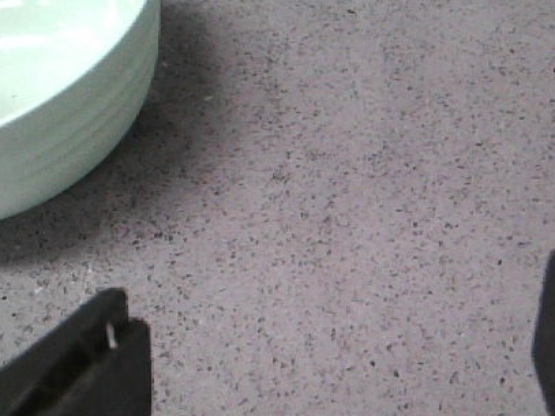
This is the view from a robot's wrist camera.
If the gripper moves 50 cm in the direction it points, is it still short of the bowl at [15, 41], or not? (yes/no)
No.
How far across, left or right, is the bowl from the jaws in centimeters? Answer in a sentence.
The sideways correction needed to align the end effector with the bowl is 18 cm to the left.
